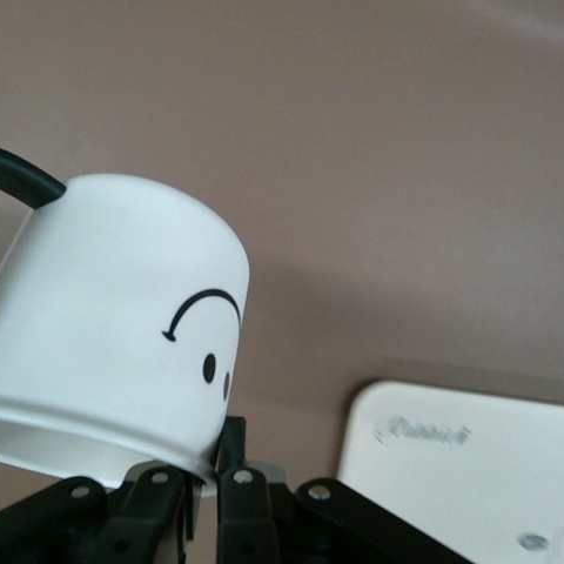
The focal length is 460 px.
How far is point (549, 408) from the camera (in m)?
0.42
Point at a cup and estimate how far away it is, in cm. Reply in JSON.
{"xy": [108, 317], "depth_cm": 12.4}
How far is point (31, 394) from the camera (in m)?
0.11
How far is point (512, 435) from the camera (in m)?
0.42
